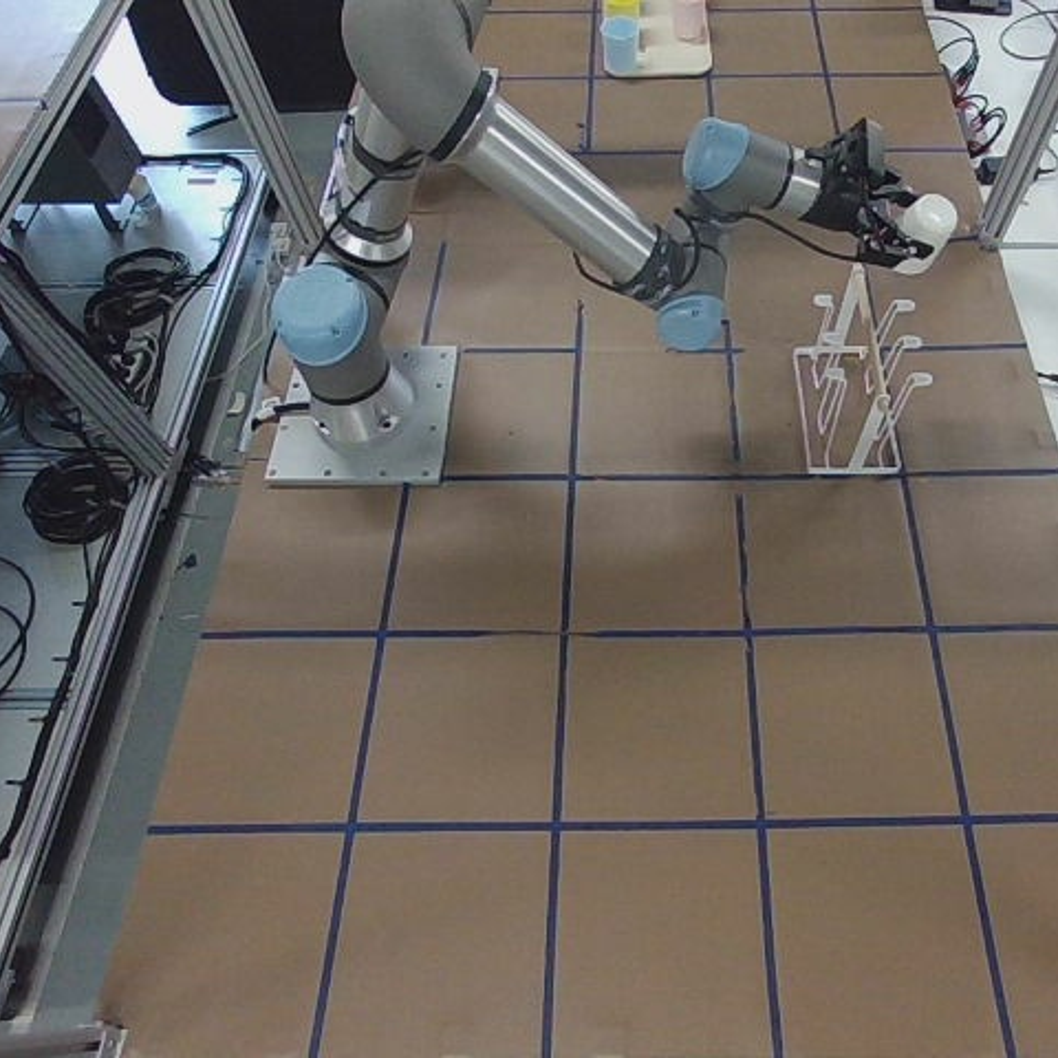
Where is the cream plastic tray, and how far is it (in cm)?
(666, 51), 169.0 cm
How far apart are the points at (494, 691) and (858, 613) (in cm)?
48.1
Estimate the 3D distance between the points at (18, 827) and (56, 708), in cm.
23.5
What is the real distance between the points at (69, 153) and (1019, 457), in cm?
246.1
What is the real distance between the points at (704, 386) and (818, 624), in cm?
41.9
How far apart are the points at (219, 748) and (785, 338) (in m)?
0.987
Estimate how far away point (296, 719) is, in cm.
100.7
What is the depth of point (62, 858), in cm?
169.1
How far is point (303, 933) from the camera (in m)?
0.891
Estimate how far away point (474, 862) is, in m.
0.927
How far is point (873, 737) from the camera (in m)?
0.993
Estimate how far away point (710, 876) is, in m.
0.914
